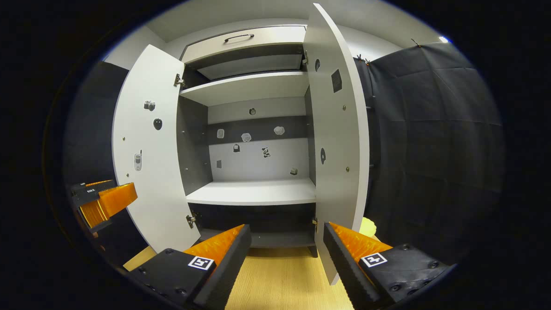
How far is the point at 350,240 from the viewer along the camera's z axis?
0.091 meters

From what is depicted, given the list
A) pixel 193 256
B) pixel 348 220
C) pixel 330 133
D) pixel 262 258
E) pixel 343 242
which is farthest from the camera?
pixel 262 258

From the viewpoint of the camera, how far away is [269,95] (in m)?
0.625

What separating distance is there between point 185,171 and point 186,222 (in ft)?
0.742

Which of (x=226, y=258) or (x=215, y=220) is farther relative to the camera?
(x=215, y=220)

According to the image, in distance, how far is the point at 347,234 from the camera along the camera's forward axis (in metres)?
0.103

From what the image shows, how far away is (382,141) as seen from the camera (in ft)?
2.599

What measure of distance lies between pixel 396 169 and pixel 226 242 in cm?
99.1

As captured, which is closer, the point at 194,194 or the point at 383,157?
the point at 194,194

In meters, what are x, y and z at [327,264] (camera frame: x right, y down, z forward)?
(0.125, 0.311, 0.257)

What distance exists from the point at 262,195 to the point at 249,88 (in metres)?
0.457

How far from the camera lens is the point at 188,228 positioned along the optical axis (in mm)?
431

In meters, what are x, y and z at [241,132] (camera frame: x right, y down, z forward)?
(-0.165, -0.125, 0.697)

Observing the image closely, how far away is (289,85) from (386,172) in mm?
832

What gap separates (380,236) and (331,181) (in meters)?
0.993

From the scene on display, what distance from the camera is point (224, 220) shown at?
0.646 metres

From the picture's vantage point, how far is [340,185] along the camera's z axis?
8.65 inches

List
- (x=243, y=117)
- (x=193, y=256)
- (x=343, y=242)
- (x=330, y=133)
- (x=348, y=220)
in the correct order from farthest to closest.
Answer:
(x=243, y=117) → (x=330, y=133) → (x=348, y=220) → (x=343, y=242) → (x=193, y=256)

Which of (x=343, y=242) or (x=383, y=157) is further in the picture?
(x=383, y=157)

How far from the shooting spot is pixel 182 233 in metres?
0.386

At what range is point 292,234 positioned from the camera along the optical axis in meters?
0.522

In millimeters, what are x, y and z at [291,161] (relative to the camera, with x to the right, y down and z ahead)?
(78, 37, 698)

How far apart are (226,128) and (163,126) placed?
35.3 centimetres
